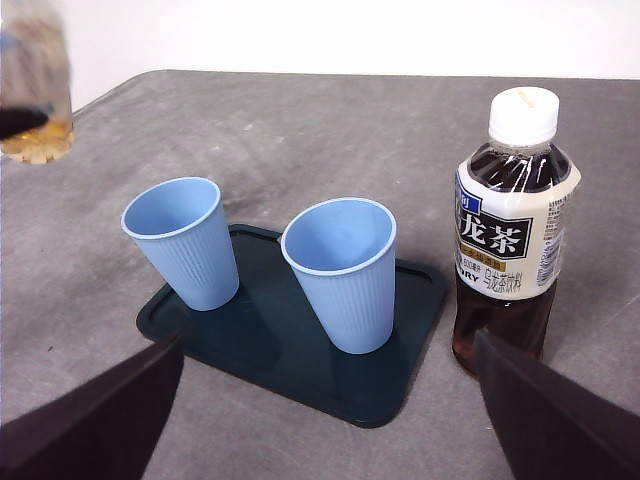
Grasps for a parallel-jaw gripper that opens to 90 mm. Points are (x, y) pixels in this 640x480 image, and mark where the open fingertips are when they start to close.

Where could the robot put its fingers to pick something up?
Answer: [[285, 273], [403, 248]]

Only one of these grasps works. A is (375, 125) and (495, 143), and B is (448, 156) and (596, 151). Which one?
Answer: B

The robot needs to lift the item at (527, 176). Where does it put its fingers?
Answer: [[443, 153], [598, 172]]

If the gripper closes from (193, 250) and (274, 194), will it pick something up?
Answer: No

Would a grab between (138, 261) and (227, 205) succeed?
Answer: Yes

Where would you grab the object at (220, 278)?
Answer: [[137, 259], [224, 204]]

